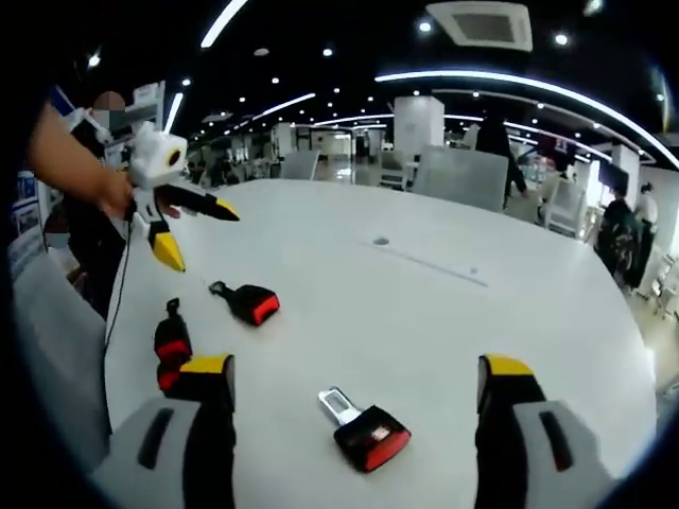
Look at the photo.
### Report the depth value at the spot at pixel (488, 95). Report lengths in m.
About 3.301 meters.

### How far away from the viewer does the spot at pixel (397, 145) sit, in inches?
Roughly 189.9 inches from the viewpoint.

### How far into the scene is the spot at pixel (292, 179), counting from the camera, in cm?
Somewhere near 159.3 centimeters.

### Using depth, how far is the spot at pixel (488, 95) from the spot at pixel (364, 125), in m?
Looks like 3.620 meters.

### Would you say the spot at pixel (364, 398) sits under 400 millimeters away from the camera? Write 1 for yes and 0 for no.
1

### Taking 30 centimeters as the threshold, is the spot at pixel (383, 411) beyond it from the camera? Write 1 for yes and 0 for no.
0

